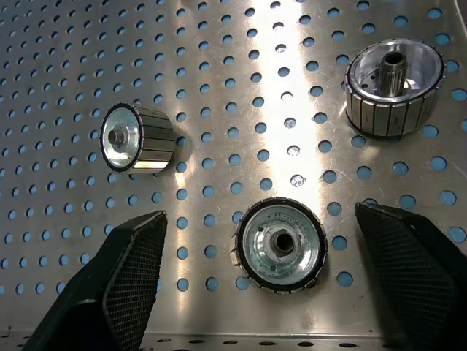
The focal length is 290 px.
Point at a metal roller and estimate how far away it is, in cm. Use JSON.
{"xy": [136, 133], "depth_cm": 14.2}
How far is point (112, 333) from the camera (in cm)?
6.2
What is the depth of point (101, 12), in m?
0.21
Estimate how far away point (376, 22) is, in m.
0.14
